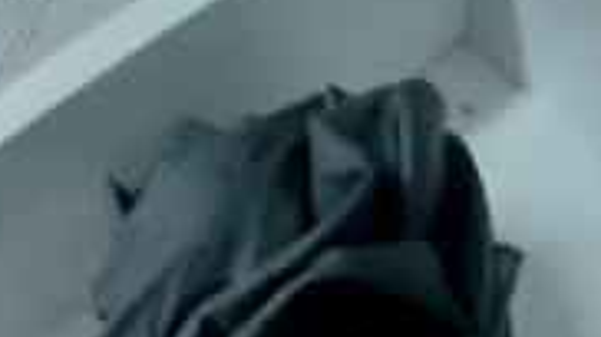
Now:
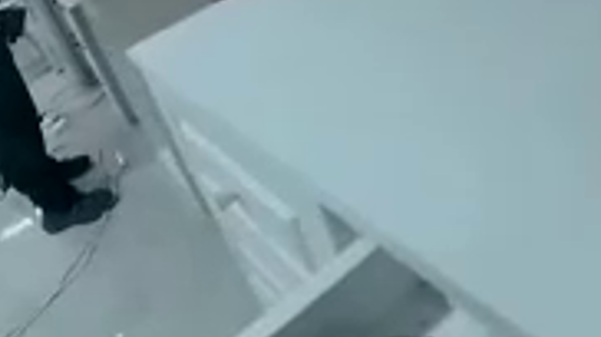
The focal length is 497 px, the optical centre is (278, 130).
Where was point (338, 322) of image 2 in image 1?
[273, 97]
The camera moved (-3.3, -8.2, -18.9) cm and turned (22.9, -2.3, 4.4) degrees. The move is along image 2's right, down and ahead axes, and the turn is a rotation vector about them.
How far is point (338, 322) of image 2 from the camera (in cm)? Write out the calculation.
In image 1: (273, 97)
Lens distortion: too large to triangulate
Depth by eye ≈ 30.3 cm
